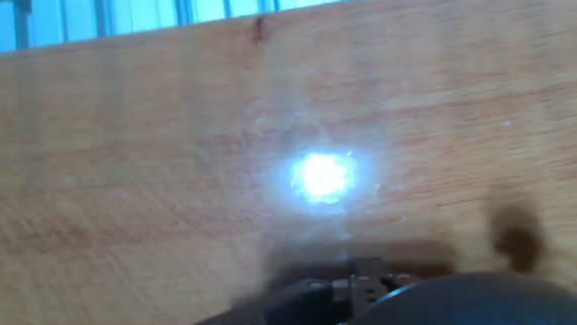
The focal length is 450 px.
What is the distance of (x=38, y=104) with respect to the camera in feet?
0.804

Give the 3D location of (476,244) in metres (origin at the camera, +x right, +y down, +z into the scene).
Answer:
(0.094, 0.041, 0.227)

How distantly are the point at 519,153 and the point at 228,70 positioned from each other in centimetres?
15.6

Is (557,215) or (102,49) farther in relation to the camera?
(102,49)

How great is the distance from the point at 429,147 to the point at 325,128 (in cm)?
5.4

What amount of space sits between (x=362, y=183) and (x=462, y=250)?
60 millimetres

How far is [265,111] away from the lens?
0.786ft

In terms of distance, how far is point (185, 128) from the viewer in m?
0.240

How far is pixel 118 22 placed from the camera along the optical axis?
0.829 feet

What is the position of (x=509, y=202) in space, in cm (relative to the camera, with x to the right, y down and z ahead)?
(11.1, 2.0, 22.9)

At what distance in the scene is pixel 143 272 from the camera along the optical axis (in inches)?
9.13

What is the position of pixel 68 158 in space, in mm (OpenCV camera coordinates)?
(-115, -2, 240)

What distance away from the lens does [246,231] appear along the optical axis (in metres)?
0.232

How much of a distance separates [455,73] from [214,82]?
12.6 cm

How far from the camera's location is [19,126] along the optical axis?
0.800 ft

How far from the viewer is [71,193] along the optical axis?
23.8 cm

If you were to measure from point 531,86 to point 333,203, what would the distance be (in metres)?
0.118

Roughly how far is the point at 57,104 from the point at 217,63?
0.288ft

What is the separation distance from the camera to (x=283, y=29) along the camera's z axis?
0.245 m
